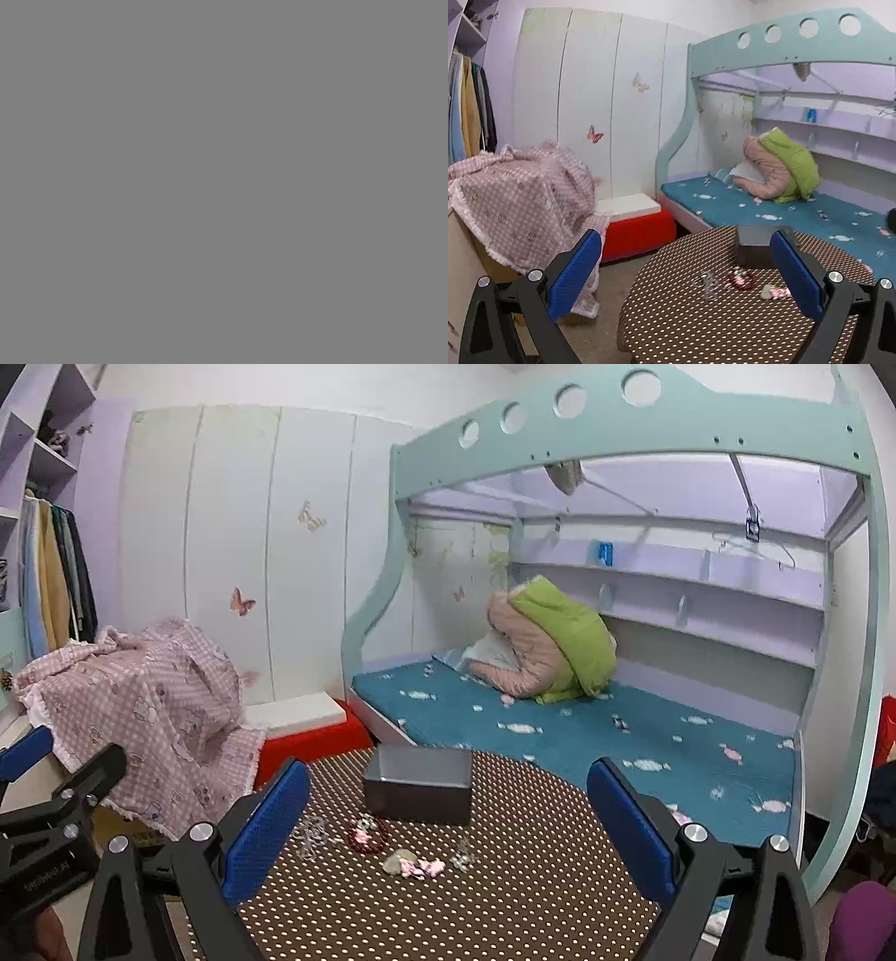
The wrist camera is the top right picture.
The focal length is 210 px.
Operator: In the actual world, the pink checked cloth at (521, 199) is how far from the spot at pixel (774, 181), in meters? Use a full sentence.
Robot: The direct distance between the pink checked cloth at (521, 199) and the spot at pixel (774, 181) works out to 1.537 meters.
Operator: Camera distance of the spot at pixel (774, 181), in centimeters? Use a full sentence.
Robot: The spot at pixel (774, 181) has a depth from the camera of 143.2 centimeters.
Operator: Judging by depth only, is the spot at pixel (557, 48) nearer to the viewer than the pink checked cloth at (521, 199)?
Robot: no
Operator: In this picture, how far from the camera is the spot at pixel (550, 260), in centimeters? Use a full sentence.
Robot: Seen from the camera, the spot at pixel (550, 260) lies at a depth of 71.7 centimeters.
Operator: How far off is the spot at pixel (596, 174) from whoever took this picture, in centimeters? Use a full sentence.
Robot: The spot at pixel (596, 174) has a depth from the camera of 151.7 centimeters.
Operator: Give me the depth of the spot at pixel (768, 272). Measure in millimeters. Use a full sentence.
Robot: The distance from the camera to the spot at pixel (768, 272) is 405 millimeters.
